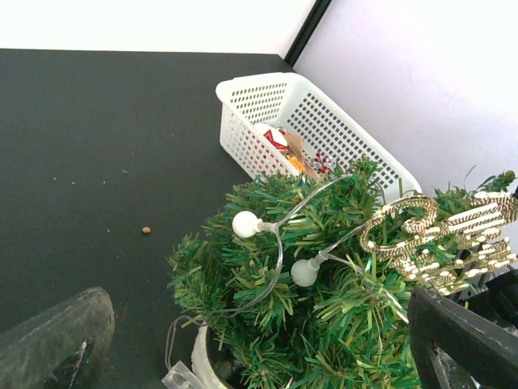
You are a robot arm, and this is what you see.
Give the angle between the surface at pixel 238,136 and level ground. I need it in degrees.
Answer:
Roughly 72 deg
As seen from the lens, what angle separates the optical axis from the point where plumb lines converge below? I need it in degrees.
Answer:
Roughly 48 deg
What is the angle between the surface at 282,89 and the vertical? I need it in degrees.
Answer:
Roughly 17 deg
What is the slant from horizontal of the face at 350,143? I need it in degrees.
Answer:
Roughly 74 deg
